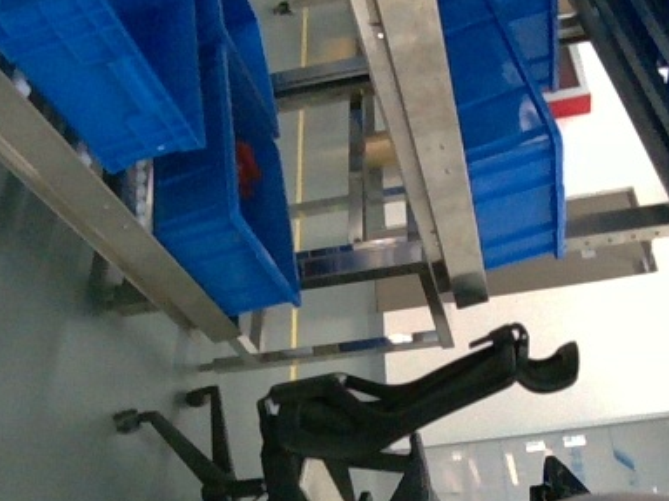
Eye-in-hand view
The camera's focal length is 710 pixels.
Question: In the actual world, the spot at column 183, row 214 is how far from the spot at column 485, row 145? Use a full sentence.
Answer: In the real scene, the spot at column 183, row 214 and the spot at column 485, row 145 are separated by 0.6 m, point to point.

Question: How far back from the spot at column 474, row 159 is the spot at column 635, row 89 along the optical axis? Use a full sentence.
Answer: The distance from the camera to the spot at column 635, row 89 exceeds that to the spot at column 474, row 159 by 0.5 m.

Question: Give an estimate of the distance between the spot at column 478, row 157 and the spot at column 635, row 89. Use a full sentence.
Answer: The segment joining the spot at column 478, row 157 and the spot at column 635, row 89 has a length of 0.7 m.

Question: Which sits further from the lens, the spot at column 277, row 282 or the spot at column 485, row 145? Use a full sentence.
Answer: Measured from the camera, the farther of the spot at column 485, row 145 and the spot at column 277, row 282 is the spot at column 277, row 282.

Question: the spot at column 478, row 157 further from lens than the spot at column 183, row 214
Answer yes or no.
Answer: No.

